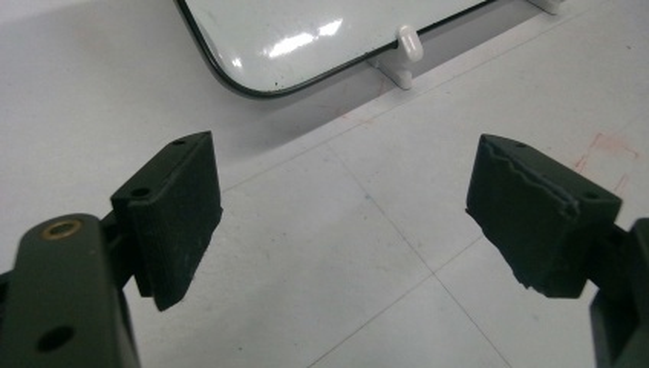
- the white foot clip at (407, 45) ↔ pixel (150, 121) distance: 6.2 inches
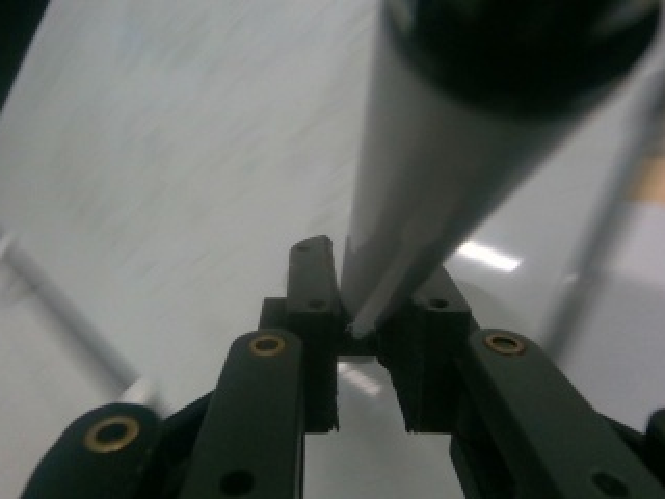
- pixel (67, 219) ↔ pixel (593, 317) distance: 10.4 inches
